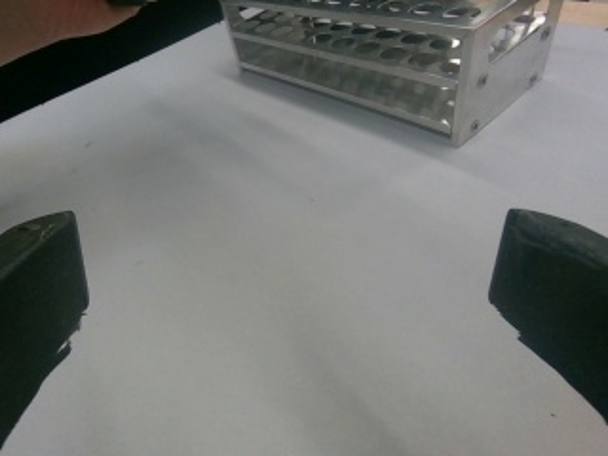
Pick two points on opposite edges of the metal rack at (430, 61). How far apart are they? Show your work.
Actual size: about 21.8 cm
Opposite edges: (261, 73), (540, 73)
Size in the image = 540 - 261 = 279 px
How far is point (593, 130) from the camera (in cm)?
24.4
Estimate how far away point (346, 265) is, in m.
0.214
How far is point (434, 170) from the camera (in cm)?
25.0
